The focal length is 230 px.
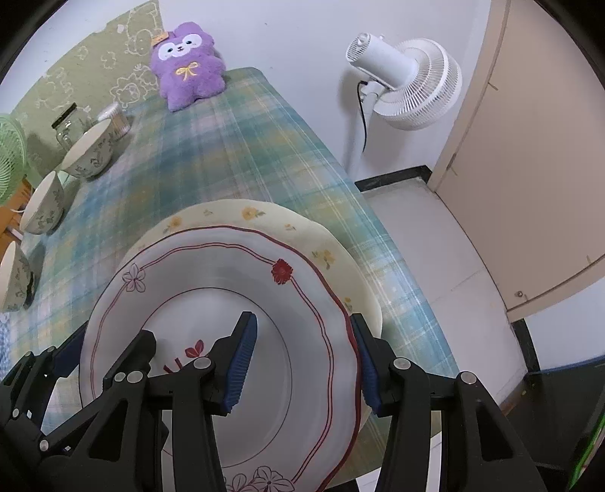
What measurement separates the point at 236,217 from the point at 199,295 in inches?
2.39

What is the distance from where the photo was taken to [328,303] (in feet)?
0.347

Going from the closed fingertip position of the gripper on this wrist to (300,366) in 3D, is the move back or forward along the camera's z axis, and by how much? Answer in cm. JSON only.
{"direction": "back", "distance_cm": 2.1}

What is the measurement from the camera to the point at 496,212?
0.766m

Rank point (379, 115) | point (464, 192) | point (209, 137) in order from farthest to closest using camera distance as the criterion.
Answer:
1. point (464, 192)
2. point (379, 115)
3. point (209, 137)

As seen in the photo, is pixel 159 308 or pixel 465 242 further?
pixel 465 242

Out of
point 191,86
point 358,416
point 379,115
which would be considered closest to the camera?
point 358,416

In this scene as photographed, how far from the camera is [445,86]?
1.057 feet

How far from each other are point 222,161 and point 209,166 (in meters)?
0.016

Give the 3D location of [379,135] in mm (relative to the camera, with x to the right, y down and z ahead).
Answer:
(324, -509, 824)

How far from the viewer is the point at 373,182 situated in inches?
43.26

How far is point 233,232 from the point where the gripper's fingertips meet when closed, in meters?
0.066

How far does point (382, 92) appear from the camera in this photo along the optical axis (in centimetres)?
44.8

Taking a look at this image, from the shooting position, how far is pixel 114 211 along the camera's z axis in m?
0.235

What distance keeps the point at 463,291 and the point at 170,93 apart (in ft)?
4.122

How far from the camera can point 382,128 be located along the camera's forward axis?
786 mm

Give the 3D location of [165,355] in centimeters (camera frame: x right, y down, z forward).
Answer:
(-8.7, 6.2, 12.2)

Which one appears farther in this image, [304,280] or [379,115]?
[379,115]

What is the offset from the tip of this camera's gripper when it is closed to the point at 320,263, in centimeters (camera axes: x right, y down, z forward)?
(1.0, -3.4, 1.0)

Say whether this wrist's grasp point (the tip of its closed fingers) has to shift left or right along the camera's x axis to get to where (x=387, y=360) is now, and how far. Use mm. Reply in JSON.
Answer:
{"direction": "right", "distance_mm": 32}

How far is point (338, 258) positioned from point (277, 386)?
8.3cm

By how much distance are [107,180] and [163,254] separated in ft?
0.965

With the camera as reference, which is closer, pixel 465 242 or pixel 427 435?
pixel 427 435

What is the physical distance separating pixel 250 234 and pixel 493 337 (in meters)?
1.222

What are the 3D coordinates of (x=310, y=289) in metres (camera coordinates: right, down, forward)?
(0.005, 0.014, 0.111)

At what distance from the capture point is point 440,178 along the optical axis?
1.040 metres

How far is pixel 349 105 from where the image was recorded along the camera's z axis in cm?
64.0
